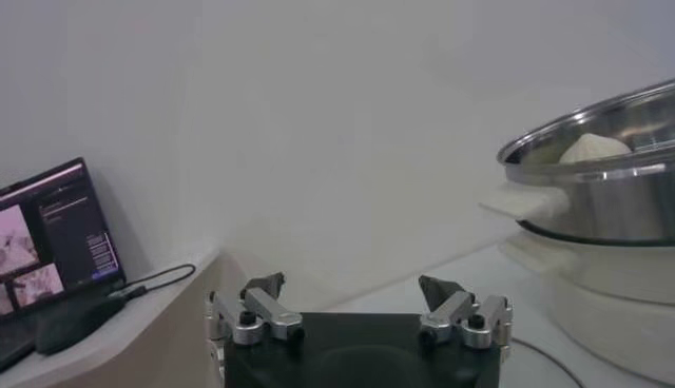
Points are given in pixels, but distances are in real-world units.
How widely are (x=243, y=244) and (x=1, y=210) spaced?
18.99 inches

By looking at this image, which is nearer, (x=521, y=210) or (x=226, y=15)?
(x=521, y=210)

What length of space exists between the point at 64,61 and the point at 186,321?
0.568 meters

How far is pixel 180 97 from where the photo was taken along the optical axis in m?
0.663

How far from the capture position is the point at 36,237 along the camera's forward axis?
0.681 meters

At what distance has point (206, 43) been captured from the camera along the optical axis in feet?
2.110

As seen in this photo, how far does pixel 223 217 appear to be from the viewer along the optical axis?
699mm

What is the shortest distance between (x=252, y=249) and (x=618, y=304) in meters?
0.585

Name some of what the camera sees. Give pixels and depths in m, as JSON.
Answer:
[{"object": "steamer", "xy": [601, 179], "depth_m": 0.273}]

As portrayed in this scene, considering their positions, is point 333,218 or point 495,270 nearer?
point 495,270

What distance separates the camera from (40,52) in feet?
2.160

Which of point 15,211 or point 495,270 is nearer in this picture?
point 495,270

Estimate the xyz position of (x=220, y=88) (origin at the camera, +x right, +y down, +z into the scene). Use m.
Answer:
(-0.224, -0.204, 0.657)

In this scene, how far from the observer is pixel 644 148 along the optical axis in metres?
0.438

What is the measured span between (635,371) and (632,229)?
14.7 centimetres

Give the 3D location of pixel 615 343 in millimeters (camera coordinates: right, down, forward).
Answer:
(259, 138, 322)

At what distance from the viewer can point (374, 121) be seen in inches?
25.73

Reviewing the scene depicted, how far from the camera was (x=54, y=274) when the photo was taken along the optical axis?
0.680 m
